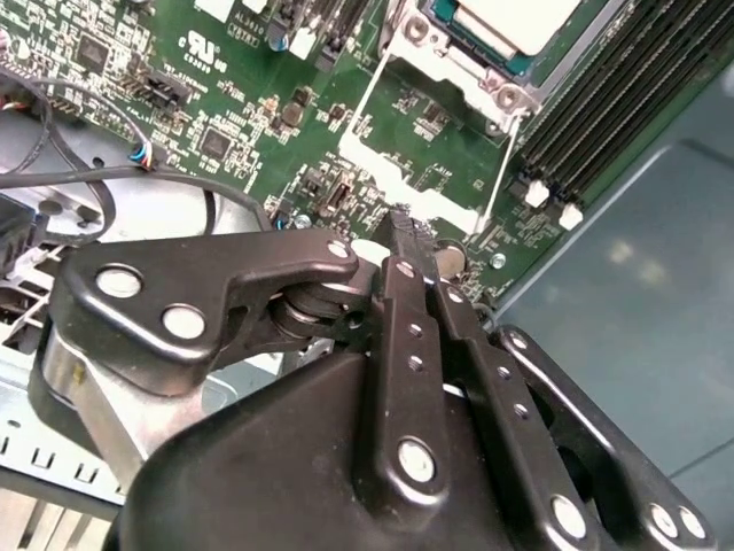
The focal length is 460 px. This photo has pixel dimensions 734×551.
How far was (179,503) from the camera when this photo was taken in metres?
0.049

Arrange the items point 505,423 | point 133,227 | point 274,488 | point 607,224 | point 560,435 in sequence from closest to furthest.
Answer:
point 274,488
point 505,423
point 560,435
point 607,224
point 133,227

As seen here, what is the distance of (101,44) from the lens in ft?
0.603

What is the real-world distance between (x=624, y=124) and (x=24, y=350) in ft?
0.866

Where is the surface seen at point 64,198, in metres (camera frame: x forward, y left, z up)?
(0.237, 0.158, 0.040)

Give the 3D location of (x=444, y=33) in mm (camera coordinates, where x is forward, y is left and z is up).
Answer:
(175, -31, 93)

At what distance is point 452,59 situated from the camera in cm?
17.8

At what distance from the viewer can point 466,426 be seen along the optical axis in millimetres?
85

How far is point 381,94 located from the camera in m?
0.192

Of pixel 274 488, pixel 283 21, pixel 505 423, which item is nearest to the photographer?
pixel 274 488

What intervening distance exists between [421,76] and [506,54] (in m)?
0.034

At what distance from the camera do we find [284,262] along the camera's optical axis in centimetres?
9.8

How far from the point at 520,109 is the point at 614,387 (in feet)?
0.380

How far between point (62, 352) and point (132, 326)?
0.015 m

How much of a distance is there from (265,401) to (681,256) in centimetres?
16.2

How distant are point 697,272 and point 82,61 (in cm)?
25.0

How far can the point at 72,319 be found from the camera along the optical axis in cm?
6.5

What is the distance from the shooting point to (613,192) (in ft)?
0.681

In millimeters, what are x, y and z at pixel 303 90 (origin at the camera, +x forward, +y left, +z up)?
(192, 26, 77)

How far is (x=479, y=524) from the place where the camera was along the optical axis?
0.066 metres

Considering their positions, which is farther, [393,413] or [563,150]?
[563,150]

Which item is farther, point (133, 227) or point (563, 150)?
point (133, 227)

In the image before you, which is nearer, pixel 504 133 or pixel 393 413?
pixel 393 413
